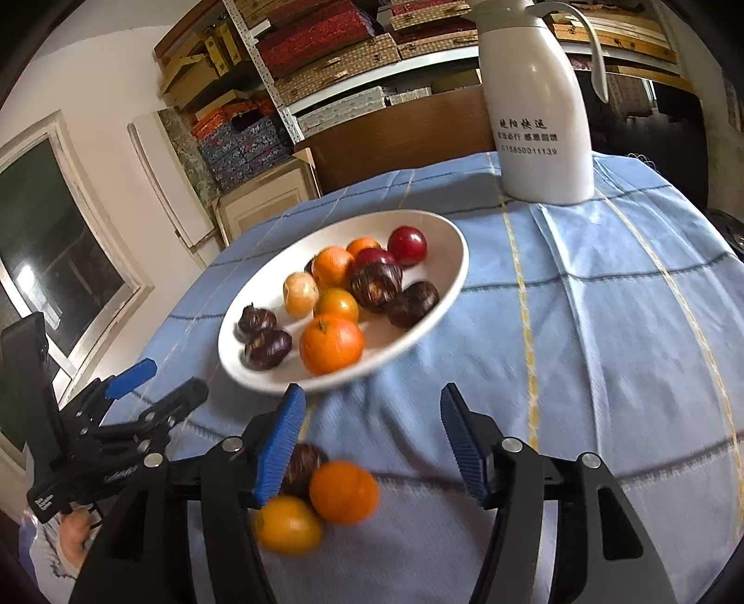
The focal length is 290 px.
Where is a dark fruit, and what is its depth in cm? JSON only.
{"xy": [419, 296], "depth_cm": 19.7}
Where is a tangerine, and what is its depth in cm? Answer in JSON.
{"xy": [331, 343], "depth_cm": 18.5}
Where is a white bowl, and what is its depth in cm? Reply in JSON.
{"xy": [442, 267], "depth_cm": 24.9}
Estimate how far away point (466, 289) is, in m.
0.24
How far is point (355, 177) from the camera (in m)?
1.11
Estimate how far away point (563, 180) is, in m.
0.26
